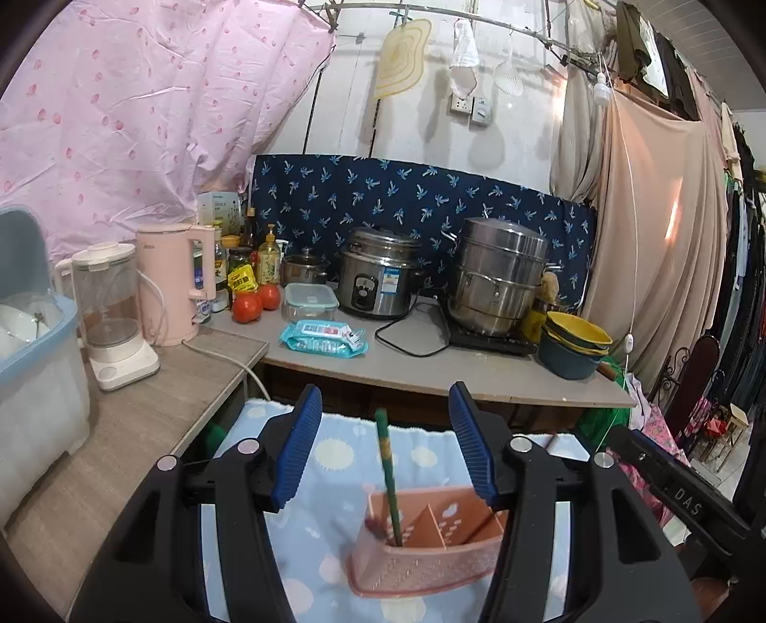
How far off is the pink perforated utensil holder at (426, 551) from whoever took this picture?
The pink perforated utensil holder at (426, 551) sits about 16.3 cm away.
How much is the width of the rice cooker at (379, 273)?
About 23.1 cm.
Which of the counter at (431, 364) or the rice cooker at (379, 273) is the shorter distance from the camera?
The counter, I think.
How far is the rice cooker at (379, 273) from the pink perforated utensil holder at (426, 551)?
Around 74.0 cm.
